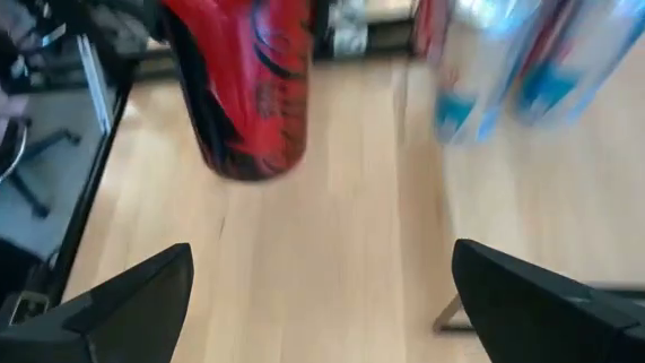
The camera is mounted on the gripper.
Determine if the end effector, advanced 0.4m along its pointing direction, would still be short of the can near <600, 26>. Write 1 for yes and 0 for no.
0
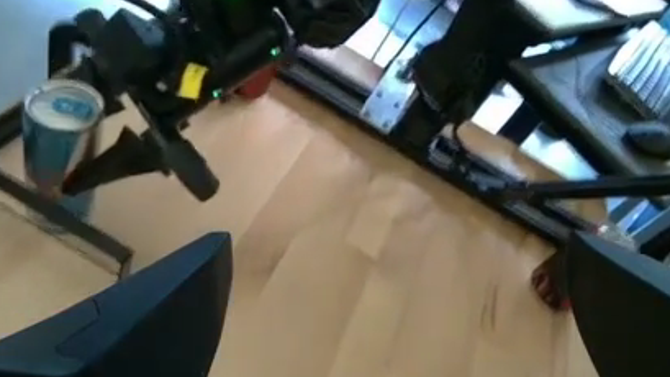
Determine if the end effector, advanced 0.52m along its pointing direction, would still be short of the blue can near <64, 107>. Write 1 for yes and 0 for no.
0
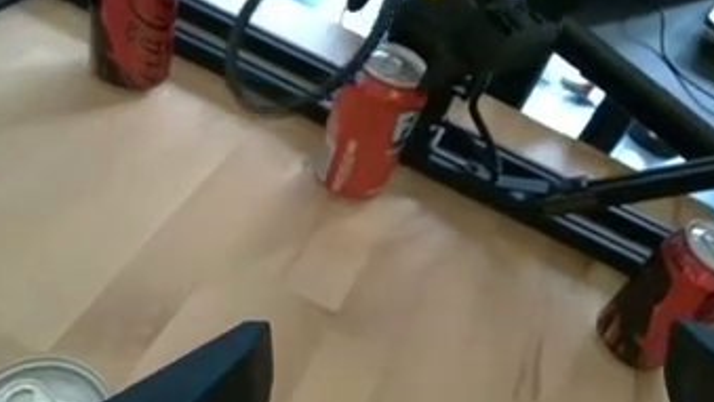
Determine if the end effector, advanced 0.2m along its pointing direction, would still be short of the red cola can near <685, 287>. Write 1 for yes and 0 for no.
1
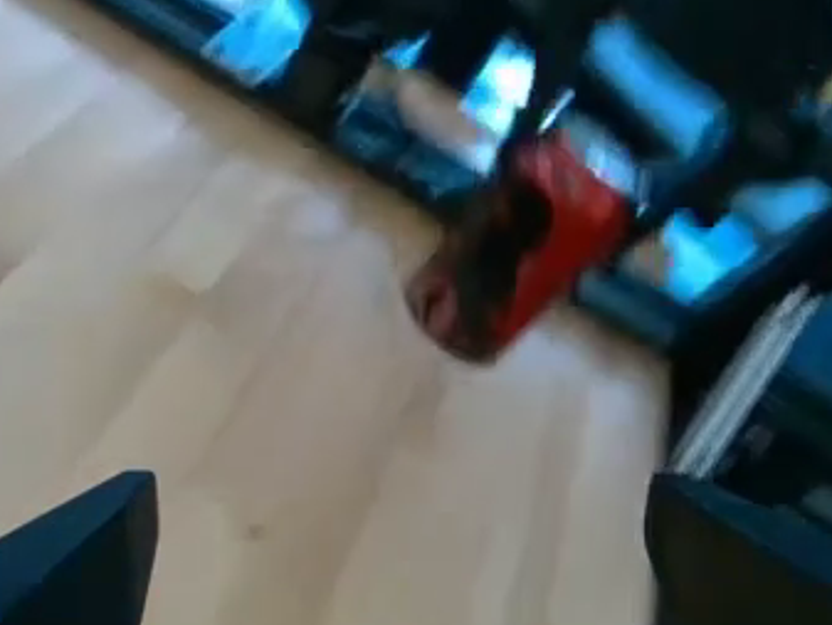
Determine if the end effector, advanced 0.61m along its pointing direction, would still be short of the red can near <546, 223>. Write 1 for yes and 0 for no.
0
